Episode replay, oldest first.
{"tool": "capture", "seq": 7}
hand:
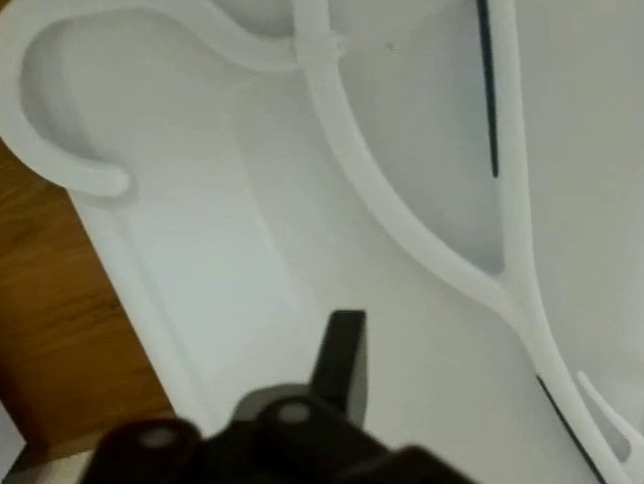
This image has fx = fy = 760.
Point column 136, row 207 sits 24 centimetres from the camera.
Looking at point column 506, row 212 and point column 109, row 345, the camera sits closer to point column 506, row 212.
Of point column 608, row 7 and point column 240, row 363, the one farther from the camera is point column 240, row 363.
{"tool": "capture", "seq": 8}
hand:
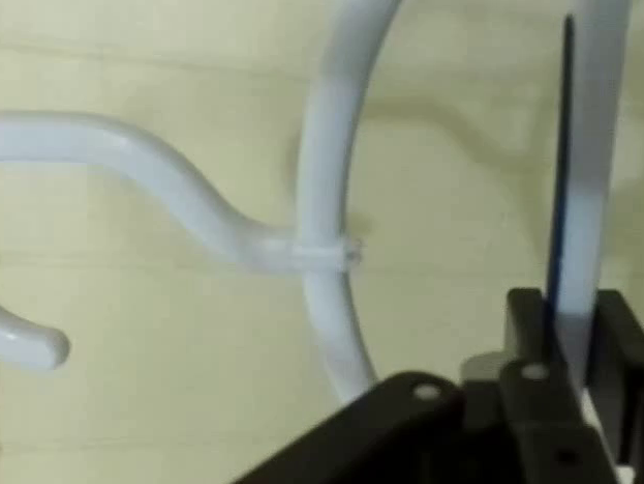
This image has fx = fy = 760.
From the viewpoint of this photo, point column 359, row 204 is 33 centimetres away.
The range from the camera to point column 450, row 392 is 12 centimetres.
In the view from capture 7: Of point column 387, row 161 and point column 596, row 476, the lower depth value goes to point column 387, row 161.
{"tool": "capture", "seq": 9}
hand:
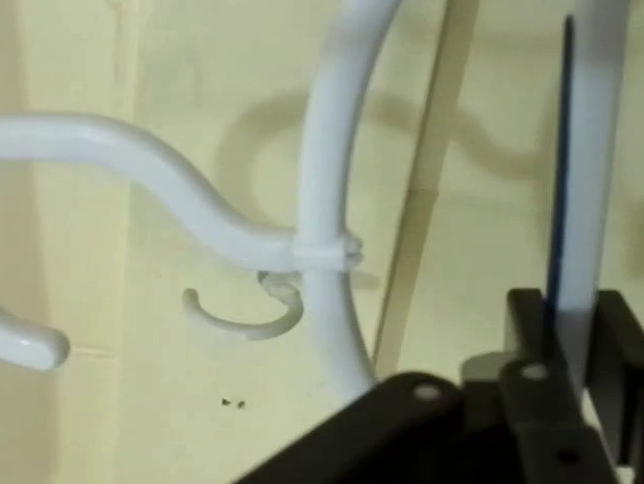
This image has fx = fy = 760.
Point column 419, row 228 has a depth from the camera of 28 centimetres.
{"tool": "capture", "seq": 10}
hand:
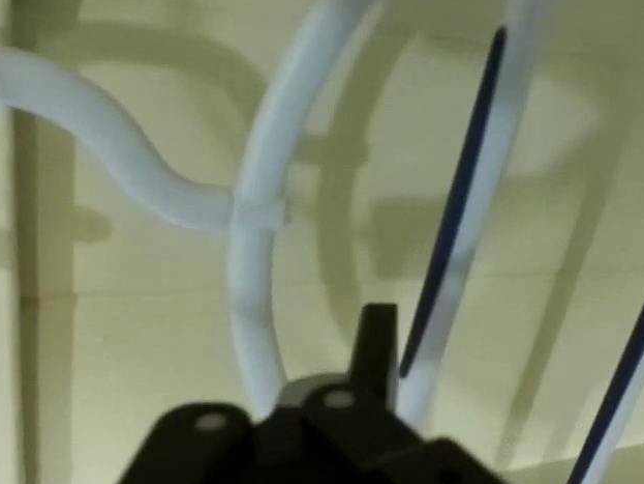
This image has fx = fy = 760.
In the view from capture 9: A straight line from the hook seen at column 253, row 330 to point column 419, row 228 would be 7 centimetres long.
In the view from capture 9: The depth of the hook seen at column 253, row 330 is 27 centimetres.
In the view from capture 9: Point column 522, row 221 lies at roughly 28 centimetres from the camera.
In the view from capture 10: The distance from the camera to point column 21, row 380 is 20 centimetres.
